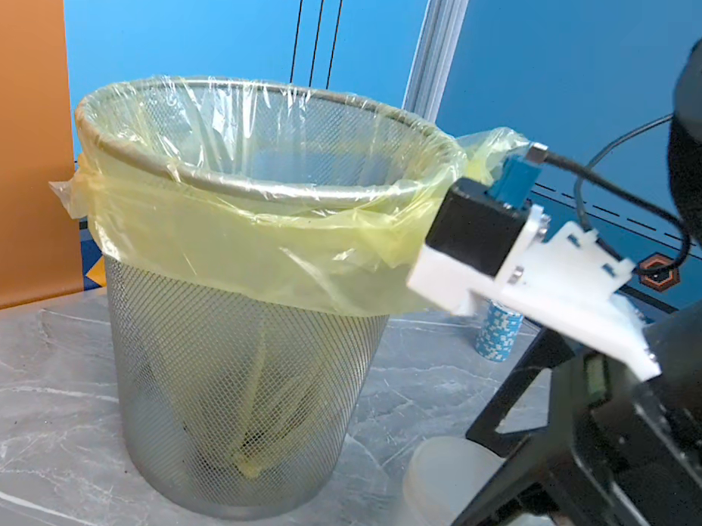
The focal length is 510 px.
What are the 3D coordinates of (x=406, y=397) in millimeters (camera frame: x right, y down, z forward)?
(56, 142, 583)

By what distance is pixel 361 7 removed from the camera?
2.583ft

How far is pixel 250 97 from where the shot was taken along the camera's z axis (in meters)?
0.468

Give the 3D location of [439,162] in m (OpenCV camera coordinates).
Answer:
(0.051, -0.058, 0.344)

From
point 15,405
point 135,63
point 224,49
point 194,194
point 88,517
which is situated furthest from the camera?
point 224,49

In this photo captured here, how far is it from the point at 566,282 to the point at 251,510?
297 mm

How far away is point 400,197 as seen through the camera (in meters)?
0.285

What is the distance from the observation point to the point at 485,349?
69.3cm

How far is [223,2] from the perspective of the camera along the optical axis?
630 mm

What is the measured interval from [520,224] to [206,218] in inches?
5.63

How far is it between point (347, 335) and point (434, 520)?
122 mm

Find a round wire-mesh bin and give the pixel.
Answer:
(236, 419)

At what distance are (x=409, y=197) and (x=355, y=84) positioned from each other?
60.1 cm

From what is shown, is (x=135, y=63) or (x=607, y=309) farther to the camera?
(x=135, y=63)

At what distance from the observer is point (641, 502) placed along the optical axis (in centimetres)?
18.8

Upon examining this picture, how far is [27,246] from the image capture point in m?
0.568

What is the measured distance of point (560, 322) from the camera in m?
0.215

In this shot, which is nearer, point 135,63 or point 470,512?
point 470,512
